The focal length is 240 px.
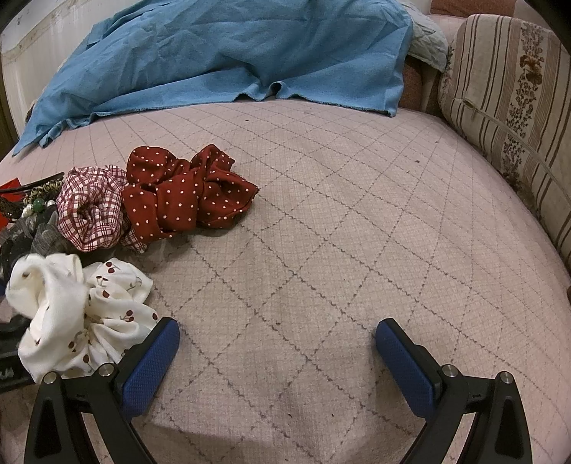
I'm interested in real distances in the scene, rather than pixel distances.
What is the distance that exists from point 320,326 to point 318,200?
95mm

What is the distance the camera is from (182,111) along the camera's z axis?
0.314m

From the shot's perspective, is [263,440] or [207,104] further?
[207,104]

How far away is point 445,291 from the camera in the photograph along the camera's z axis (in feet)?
0.393

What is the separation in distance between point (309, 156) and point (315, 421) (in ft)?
0.683

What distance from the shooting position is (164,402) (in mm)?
74

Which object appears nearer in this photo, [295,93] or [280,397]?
[280,397]

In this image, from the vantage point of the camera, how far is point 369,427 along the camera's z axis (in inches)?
2.79

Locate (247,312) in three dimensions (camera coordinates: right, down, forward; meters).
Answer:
(-0.019, 0.040, 0.111)

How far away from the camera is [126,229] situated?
0.118 m

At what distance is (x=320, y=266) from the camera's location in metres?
0.131

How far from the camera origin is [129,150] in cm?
22.9

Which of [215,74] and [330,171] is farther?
[215,74]

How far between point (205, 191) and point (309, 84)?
1.211 feet

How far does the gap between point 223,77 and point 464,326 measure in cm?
49.1

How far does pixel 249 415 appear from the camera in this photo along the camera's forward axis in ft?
0.248

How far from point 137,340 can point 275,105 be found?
352 mm

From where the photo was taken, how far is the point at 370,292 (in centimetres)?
12.0

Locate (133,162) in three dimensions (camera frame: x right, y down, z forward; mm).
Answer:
(-96, -47, 124)

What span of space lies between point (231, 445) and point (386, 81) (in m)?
0.516

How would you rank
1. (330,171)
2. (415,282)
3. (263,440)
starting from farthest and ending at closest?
(330,171) > (415,282) > (263,440)

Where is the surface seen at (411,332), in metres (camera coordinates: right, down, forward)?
(0.067, 0.051, 0.103)

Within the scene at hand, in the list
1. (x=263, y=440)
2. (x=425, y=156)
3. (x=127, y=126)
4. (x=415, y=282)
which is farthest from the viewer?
(x=127, y=126)
